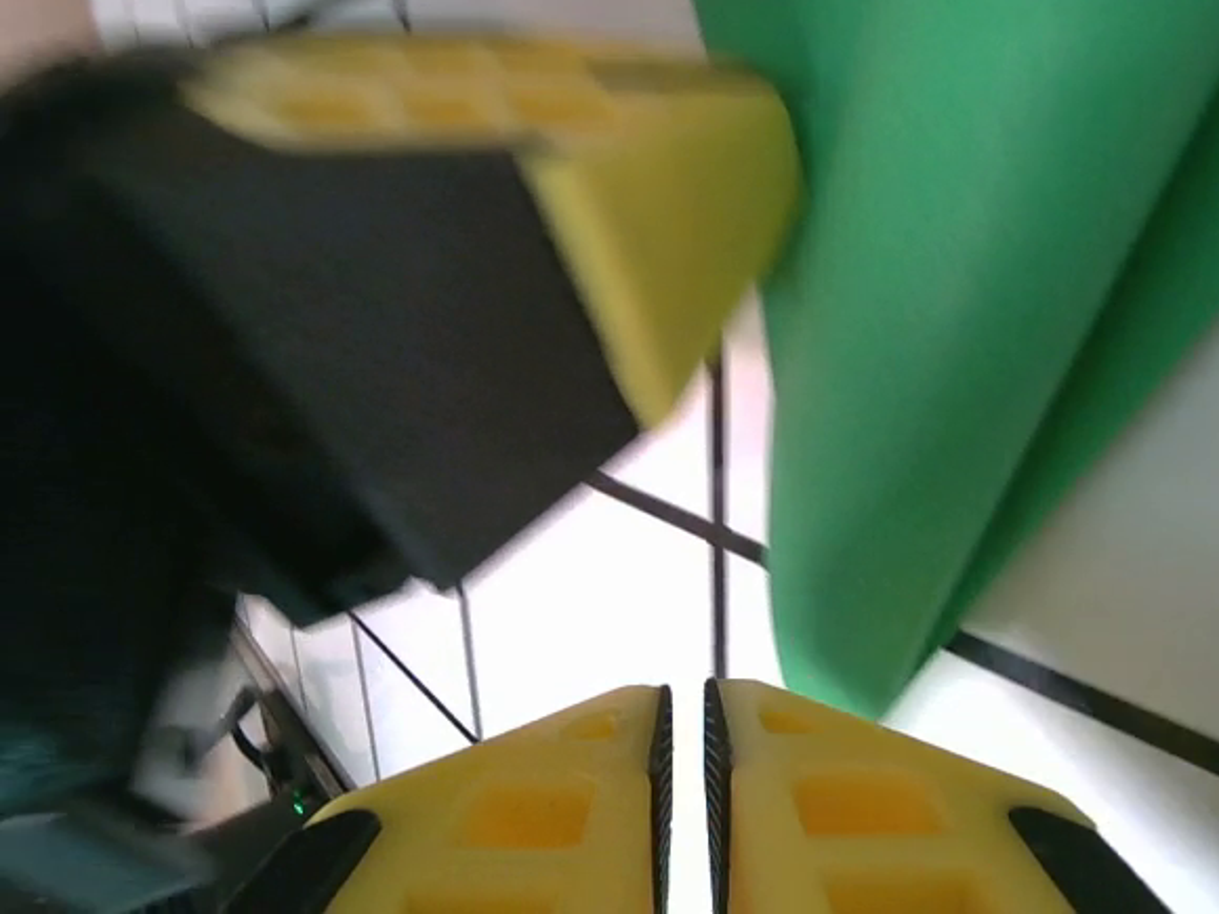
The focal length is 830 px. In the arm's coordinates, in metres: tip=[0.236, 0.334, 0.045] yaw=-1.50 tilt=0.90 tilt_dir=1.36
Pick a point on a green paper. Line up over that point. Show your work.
Green paper: at (997, 74)
Spot straight below the gripper: (837, 649)
Offset right in the image ~ 0.020 m
Offset up in the image ~ 0.068 m
Image right, in the arm's axes = (cos(yaw), sin(yaw)) = (cos(-1.50), sin(-1.50)) = (0.071, -0.997)
Image up, in the arm's axes = (-sin(yaw), cos(yaw)) = (0.997, 0.071)
Move = offset right * image right + offset up * image up = 0.020 * (0.071, -0.997) + 0.068 * (0.997, 0.071) = (0.069, -0.015) m
New position = tip + move = (0.236, 0.334) + (0.069, -0.015) = (0.305, 0.319) m
Distance to move = sqrt(0.069**2 + (-0.015)**2) = 0.071 m
Lined up before moving (within 0.02 m)? 0.071 >= 0.02, so no
